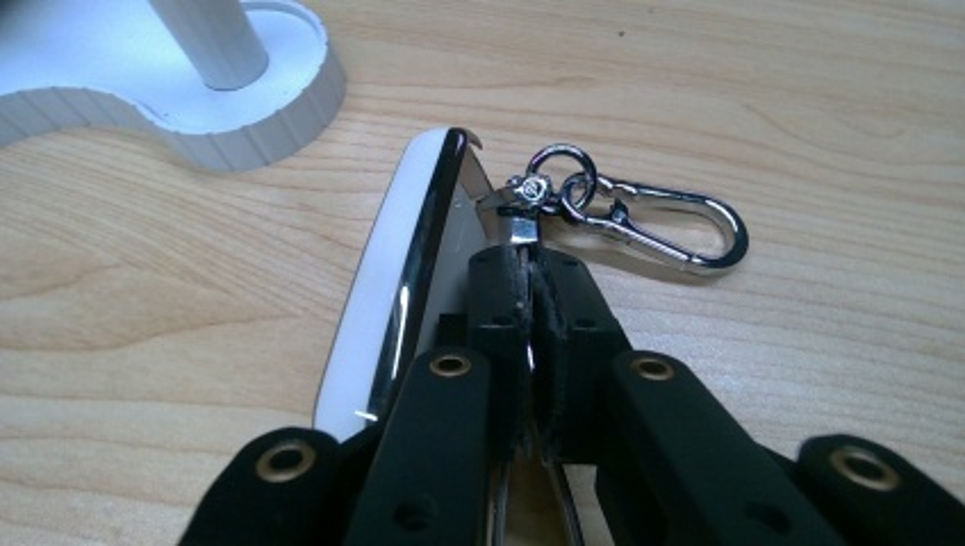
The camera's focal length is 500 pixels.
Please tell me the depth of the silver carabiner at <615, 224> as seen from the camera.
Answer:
Around 12.3 centimeters.
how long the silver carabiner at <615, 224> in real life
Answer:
Around 4.7 centimeters.
